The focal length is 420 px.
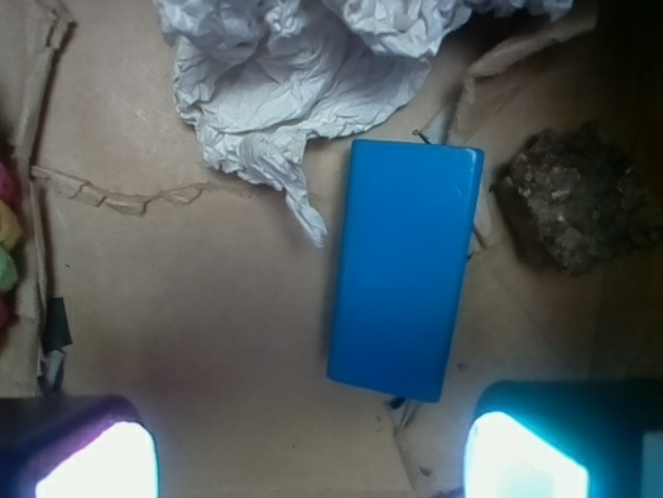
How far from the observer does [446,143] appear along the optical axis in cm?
10.9

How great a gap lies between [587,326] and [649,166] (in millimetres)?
48

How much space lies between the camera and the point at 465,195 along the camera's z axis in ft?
0.305

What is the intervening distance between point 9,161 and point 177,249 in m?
0.044

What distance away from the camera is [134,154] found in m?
0.099

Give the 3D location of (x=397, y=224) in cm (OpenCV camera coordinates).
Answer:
(1.5, -0.6, 9.7)

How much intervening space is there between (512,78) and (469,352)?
2.93 inches

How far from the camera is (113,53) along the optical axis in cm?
9.4

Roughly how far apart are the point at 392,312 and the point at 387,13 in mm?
62

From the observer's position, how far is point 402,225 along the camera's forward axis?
96 mm

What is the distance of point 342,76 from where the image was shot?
99 mm

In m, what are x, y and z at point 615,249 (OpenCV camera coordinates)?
(0.064, 0.000, 0.094)

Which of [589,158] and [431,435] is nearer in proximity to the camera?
[589,158]

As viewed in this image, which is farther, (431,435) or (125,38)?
(431,435)

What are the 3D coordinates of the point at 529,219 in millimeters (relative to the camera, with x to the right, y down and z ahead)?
(48, -7, 103)

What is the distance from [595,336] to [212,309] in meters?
0.114

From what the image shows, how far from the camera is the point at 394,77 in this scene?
0.330 feet

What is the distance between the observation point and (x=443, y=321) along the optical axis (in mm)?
98

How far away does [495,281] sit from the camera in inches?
4.72

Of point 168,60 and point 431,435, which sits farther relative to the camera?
point 431,435

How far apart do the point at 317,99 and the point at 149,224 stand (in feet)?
0.168
